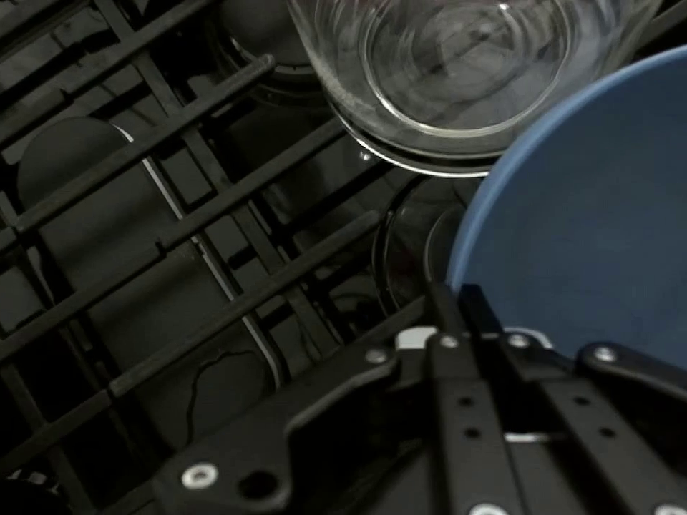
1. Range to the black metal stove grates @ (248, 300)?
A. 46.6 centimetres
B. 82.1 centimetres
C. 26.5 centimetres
C. 26.5 centimetres
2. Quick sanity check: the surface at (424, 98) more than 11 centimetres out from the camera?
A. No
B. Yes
B. Yes
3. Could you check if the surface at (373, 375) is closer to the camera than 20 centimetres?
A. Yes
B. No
A. Yes
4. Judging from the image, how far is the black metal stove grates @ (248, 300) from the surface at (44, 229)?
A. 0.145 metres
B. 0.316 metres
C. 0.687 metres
A. 0.145 metres
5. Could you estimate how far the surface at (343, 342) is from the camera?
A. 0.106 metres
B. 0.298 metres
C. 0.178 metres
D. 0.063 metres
B. 0.298 metres
